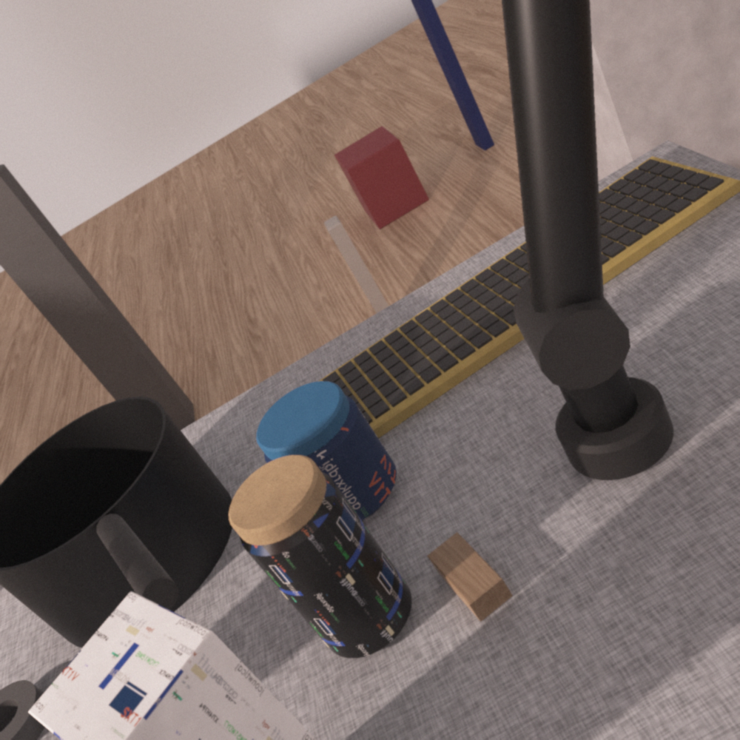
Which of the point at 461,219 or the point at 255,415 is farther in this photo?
the point at 461,219

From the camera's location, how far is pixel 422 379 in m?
0.773

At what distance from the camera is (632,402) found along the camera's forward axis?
57.7 cm

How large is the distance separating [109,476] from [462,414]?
0.372 meters

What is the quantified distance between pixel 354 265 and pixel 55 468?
1.408 metres

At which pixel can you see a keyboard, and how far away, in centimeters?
(490, 294), 82.3 centimeters

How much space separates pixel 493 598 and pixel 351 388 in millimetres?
317

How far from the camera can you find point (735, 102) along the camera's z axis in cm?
133.9

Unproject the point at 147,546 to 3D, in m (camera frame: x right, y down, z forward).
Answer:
(-0.181, 0.143, 0.680)

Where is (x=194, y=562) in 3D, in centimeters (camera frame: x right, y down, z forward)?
(-15.0, 16.4, 71.3)

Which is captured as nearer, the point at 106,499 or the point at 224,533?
the point at 224,533

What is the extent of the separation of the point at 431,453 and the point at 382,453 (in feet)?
0.158

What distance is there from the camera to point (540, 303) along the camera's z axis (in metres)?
0.534

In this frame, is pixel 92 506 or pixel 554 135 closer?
pixel 554 135

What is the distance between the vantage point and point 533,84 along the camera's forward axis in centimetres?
45.3

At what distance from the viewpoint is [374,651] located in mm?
566

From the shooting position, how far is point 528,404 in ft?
2.288

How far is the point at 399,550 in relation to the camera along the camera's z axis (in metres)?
0.638

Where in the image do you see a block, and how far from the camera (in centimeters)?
[470, 576], 55.8 centimeters
